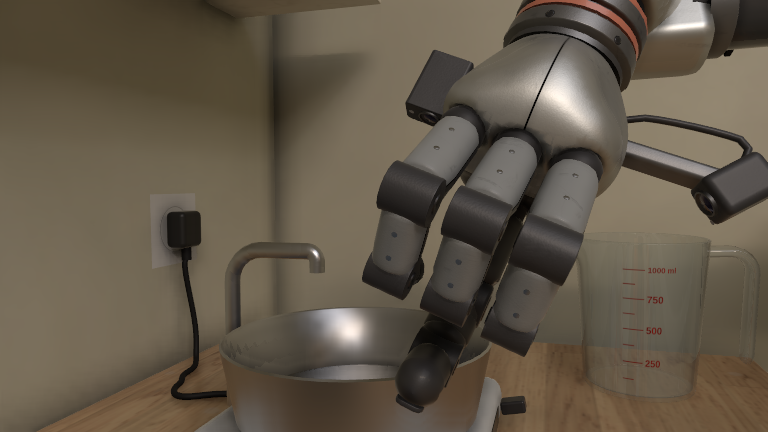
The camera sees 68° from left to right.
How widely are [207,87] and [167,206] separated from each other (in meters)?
0.163

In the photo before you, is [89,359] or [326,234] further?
[326,234]

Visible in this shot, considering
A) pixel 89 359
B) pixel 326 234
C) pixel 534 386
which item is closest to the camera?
pixel 89 359

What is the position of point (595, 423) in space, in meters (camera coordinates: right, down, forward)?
(0.175, 0.172, 0.470)

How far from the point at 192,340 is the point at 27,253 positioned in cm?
24.8

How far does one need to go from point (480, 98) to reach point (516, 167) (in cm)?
3.6

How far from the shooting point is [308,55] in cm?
83.3

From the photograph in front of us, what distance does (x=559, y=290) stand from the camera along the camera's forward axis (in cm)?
75.0

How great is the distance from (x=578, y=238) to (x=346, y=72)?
692mm

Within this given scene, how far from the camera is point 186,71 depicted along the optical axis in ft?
2.133

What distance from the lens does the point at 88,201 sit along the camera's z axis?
1.689 feet

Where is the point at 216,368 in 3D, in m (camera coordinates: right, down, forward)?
(-0.182, 0.165, 0.616)

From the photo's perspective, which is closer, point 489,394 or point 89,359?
point 489,394

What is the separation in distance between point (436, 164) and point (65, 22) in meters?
0.444

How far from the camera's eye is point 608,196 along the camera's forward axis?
727 mm

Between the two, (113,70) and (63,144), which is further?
(113,70)

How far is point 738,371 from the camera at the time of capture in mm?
597

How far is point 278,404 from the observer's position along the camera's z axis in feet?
1.070

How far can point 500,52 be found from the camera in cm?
24.5

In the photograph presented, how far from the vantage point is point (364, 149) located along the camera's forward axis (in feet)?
2.679

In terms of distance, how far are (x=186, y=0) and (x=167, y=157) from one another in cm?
18.5

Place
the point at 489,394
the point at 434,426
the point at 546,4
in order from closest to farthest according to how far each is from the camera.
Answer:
the point at 546,4 < the point at 434,426 < the point at 489,394

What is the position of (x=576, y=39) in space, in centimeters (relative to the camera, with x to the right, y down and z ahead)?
(8.0, -7.3, 23.7)
